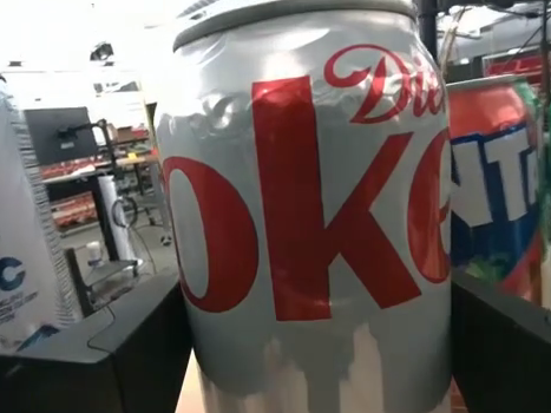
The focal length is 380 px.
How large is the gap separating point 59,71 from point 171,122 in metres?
5.238

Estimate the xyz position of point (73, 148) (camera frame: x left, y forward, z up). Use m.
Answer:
(1.564, 2.972, 0.453)

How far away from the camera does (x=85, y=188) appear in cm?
307.3

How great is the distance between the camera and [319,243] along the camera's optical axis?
6.5 centimetres

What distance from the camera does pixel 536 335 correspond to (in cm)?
6.5

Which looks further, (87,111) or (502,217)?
(87,111)

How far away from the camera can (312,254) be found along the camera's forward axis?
0.066 meters

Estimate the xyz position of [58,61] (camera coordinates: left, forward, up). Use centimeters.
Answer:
(248.8, 439.0, 165.7)

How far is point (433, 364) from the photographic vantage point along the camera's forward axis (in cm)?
7.7

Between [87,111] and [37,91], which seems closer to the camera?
[87,111]

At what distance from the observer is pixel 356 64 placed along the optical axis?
0.207 ft

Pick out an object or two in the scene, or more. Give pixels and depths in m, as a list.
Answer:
- silver Diet Coke can (310, 207): 0.064 m

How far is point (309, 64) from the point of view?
0.205ft

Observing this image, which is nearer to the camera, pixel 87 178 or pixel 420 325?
pixel 420 325

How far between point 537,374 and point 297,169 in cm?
5.5

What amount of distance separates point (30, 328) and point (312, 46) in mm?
145

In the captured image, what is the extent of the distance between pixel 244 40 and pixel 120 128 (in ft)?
16.870

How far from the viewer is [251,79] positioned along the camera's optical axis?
6.3 centimetres
